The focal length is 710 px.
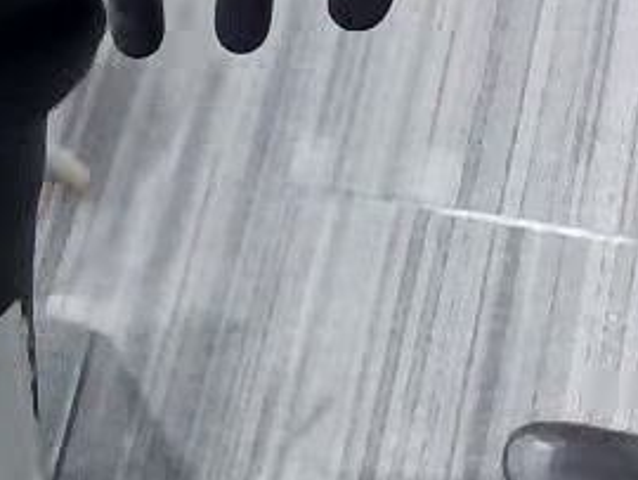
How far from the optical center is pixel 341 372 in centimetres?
64.1

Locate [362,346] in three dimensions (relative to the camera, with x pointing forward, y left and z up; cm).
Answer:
(64.5, -3.3, -8.9)

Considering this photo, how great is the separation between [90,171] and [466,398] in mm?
420

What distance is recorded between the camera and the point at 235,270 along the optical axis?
0.679 meters

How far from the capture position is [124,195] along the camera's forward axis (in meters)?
0.721

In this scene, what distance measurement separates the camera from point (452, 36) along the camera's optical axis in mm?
707

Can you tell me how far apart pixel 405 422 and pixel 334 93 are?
0.999 feet

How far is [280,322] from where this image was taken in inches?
25.99

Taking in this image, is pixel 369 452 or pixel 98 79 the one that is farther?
pixel 98 79

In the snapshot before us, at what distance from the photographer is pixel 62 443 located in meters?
0.666

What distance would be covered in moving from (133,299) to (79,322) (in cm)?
6.3

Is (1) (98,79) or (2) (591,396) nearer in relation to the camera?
(2) (591,396)

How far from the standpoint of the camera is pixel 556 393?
0.615 metres

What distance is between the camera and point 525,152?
2.187 ft

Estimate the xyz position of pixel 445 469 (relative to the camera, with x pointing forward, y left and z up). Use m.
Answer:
(0.612, -0.092, -0.175)

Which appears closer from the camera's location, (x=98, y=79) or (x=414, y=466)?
(x=414, y=466)

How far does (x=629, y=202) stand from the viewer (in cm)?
64.4

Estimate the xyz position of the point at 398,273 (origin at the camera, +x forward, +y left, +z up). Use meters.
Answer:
(0.656, -0.064, -0.027)

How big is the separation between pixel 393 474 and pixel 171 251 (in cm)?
27.3

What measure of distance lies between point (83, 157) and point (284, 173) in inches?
8.97

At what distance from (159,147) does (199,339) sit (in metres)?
0.205
